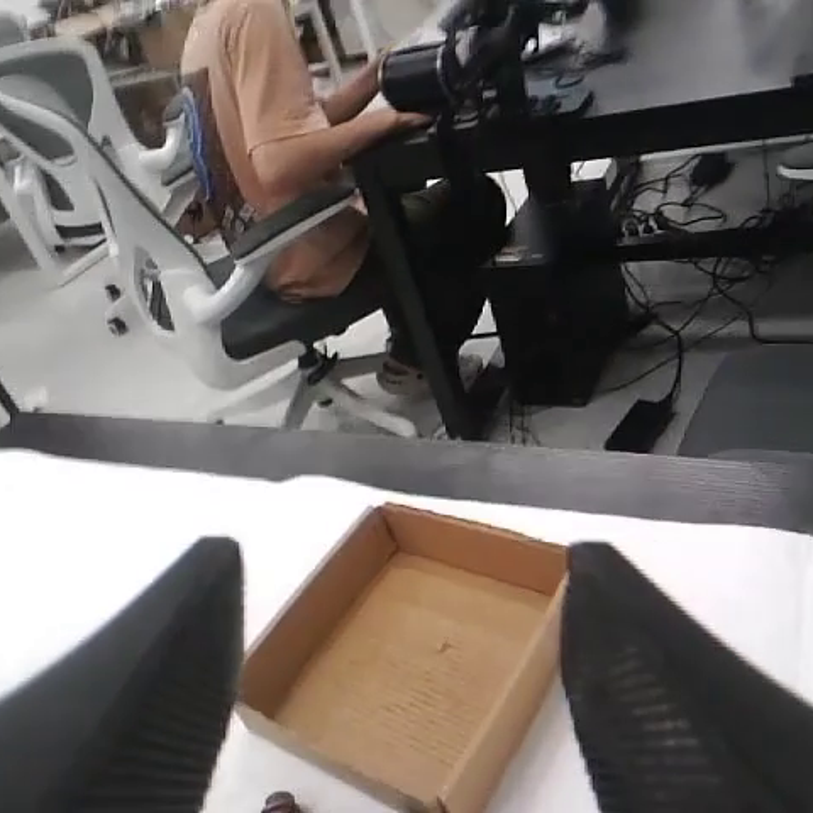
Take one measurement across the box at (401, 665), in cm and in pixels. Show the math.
Actual span ≈ 16.5 cm
Edges: (340, 778), (478, 525)
Span in the image = sqrt((478 - 340)^2 + (778 - 525)^2) = 288 px
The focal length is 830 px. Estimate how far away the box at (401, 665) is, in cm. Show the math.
Depth = focal length * actual span / span in the image = 830 * 16.5 / 288 = 47.6 cm
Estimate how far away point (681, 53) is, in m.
1.413
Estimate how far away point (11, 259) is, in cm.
391.4
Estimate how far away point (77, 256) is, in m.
3.571
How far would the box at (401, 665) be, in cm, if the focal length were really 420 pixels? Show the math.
Depth = focal length * actual span / span in the image = 420 * 16.5 / 288 = 24.1 cm
